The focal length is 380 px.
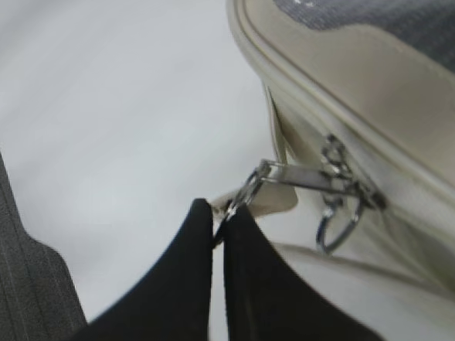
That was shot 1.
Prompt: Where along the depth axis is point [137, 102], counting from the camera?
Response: 325 mm

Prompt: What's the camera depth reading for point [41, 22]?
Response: 431 mm

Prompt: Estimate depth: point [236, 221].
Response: 102 mm

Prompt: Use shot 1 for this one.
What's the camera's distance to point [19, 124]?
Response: 375 mm

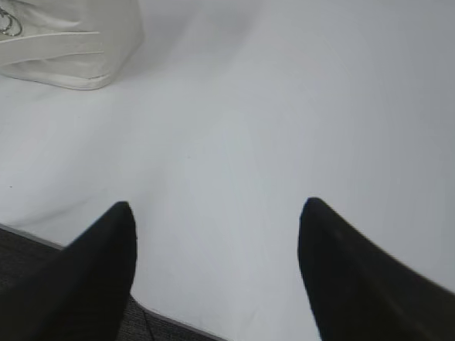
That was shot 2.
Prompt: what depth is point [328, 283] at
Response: 98 mm

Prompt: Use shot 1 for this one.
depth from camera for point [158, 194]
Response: 281 mm

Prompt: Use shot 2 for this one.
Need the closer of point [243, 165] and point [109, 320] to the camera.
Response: Point [109, 320]

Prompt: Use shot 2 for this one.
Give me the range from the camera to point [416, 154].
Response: 400 mm

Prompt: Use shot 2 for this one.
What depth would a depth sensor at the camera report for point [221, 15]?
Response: 524 mm

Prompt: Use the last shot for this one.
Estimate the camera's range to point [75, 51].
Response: 403 mm

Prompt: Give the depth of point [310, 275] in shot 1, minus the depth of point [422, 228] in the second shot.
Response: -137 mm

